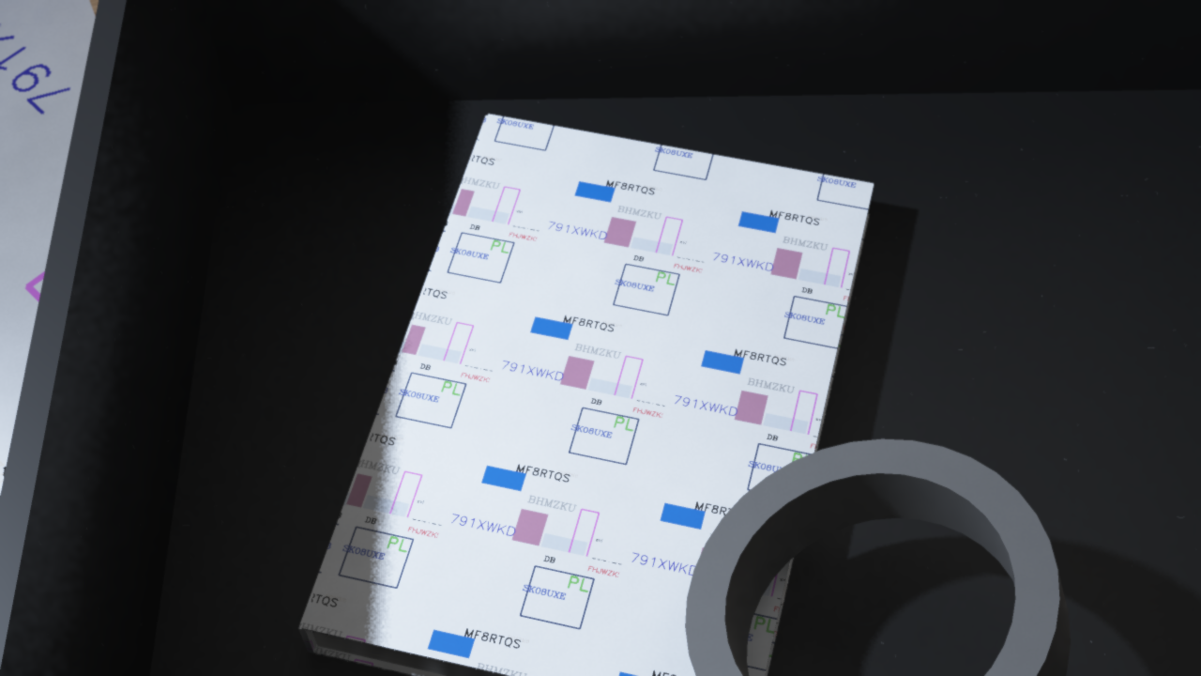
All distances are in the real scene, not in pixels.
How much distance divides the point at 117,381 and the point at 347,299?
11.2 cm

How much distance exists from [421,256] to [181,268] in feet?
0.259

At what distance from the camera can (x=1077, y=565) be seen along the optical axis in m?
0.557

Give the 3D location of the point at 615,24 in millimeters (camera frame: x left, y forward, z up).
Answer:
(-5, 626, 103)

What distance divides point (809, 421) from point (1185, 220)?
154mm

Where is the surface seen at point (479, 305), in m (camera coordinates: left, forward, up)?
(0.037, 0.592, 0.010)

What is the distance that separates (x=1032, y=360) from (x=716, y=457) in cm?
11.0

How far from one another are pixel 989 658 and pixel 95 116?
28.9 centimetres

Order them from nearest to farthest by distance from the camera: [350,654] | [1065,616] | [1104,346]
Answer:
[1065,616] → [350,654] → [1104,346]

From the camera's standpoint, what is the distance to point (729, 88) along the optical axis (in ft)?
2.143

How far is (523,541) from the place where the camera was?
548 mm

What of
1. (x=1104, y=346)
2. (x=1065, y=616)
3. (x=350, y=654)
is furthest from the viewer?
(x=1104, y=346)

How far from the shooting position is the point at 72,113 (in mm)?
666

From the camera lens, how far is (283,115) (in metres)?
0.658

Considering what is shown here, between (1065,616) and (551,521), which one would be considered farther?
(551,521)

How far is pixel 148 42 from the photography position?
1.818 ft

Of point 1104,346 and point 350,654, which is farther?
point 1104,346

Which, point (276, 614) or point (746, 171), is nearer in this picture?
point (276, 614)

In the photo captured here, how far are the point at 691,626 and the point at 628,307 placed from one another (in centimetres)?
12.1

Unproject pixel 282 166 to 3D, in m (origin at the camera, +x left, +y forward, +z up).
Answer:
(0.107, 0.646, 0.058)

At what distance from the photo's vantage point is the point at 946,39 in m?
0.631

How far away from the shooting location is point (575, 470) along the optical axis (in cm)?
56.0

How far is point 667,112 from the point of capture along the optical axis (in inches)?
25.74
